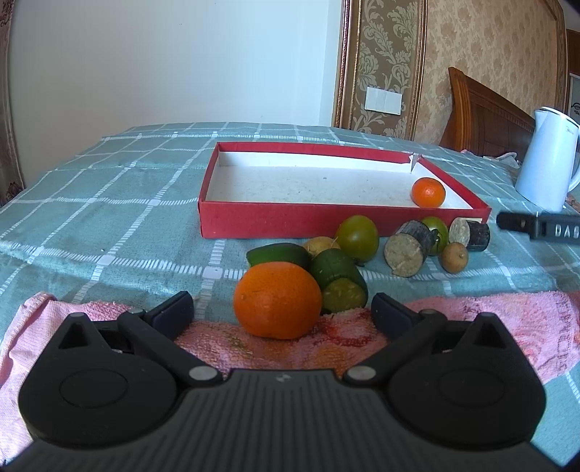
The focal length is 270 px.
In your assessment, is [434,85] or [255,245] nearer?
[255,245]

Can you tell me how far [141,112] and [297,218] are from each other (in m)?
0.830

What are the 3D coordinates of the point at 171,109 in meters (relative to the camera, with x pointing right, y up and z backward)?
(-0.375, 0.403, -0.794)

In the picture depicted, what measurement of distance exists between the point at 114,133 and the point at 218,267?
2.835ft

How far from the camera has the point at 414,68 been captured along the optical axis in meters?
0.861

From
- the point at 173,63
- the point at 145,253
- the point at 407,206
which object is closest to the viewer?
the point at 145,253

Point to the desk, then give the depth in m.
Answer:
[109, 218], 0.235 m

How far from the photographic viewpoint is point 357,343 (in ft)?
0.401

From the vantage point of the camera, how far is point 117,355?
0.059 metres

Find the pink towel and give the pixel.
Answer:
[524, 330]

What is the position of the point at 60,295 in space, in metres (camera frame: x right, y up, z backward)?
(-0.158, -0.047, -0.140)

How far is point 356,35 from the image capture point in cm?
73.2

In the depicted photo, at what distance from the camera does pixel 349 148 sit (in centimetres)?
38.4

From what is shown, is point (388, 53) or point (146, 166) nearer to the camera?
point (146, 166)

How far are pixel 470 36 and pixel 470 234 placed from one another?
56.73 inches

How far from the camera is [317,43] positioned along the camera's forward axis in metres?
0.805

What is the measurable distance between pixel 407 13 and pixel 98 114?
121.0cm

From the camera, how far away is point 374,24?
2.386 feet

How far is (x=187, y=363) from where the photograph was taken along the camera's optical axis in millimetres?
64
